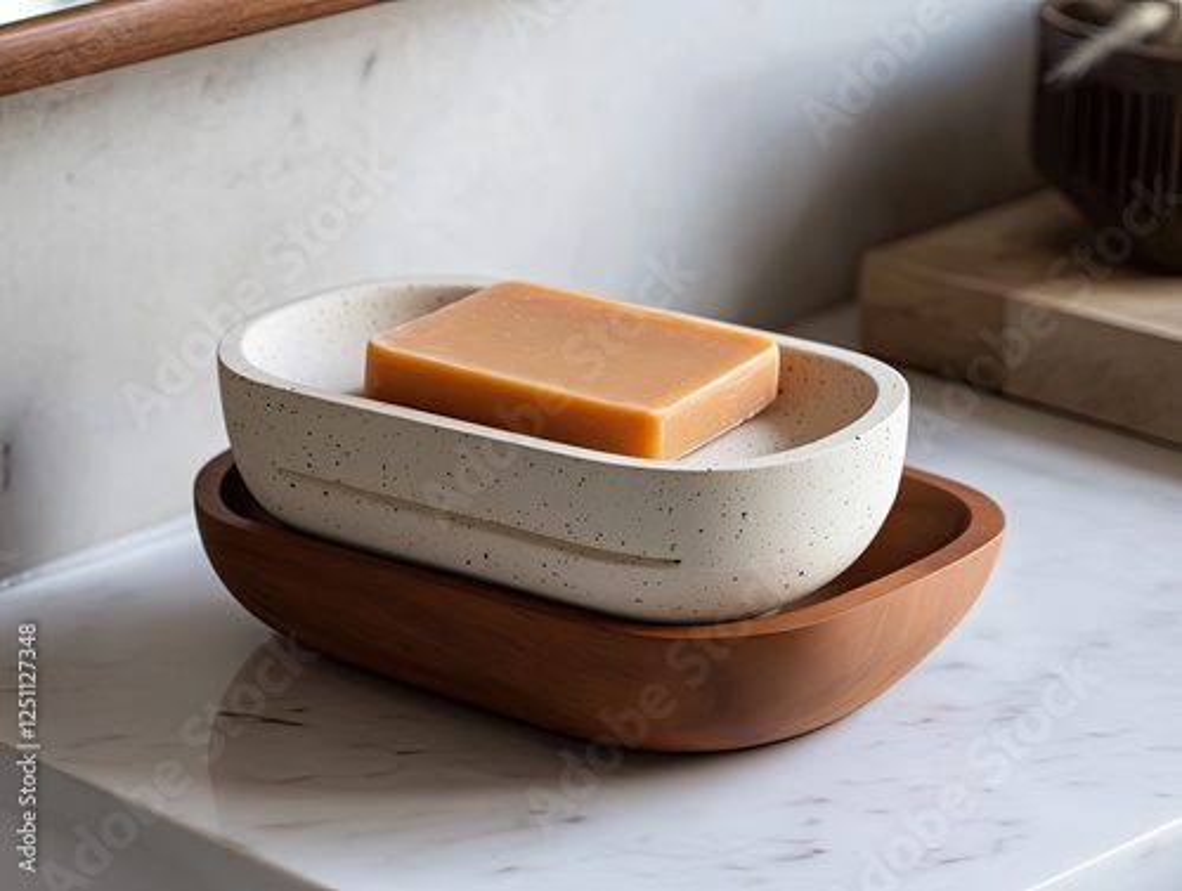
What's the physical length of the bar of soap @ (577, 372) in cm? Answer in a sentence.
Based on the photo, the length of the bar of soap @ (577, 372) is estimated at 8.2 centimetres.
